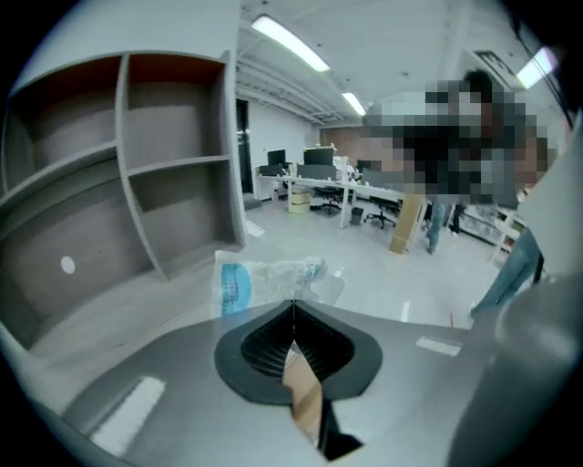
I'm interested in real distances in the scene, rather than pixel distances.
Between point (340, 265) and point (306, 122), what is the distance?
196.81 inches

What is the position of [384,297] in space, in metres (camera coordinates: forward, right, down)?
(1.005, 0.826, 0.571)

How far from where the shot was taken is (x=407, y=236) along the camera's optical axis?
146.7 cm

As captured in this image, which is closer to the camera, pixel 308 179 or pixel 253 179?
pixel 308 179

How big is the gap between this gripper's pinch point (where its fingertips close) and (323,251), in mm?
1654

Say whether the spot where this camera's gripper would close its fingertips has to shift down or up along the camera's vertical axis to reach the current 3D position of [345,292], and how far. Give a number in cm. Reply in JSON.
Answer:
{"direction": "down", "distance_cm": 47.1}

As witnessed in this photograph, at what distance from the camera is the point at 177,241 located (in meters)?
0.360

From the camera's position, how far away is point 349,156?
4236 millimetres

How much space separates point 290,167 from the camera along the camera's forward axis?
8.953 ft

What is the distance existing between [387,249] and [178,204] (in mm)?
2189

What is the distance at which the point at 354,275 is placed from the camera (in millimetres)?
1285

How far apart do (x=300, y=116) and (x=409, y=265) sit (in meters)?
5.024

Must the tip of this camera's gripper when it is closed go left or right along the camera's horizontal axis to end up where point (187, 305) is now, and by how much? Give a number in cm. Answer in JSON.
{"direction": "left", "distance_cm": 21.9}

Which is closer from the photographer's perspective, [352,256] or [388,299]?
[388,299]

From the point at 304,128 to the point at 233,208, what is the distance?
5.207m

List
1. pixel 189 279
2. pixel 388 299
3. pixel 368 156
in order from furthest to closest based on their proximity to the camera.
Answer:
pixel 368 156, pixel 388 299, pixel 189 279

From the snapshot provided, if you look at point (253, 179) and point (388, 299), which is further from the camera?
point (253, 179)

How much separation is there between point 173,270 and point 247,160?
3.564 meters

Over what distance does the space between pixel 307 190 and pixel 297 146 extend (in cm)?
235.6

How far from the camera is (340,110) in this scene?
3.077 metres

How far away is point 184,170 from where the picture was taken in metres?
0.323

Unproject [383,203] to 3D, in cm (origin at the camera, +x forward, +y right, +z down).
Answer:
(220.9, 168.3, -53.7)

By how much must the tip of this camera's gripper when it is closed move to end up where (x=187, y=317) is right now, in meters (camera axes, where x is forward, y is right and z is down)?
(0.086, -0.203, 0.106)

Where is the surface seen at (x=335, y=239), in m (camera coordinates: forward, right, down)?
(1.963, 0.657, 0.093)

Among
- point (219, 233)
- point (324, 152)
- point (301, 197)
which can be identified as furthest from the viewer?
point (301, 197)

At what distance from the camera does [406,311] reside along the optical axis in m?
0.841

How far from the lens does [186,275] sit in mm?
296
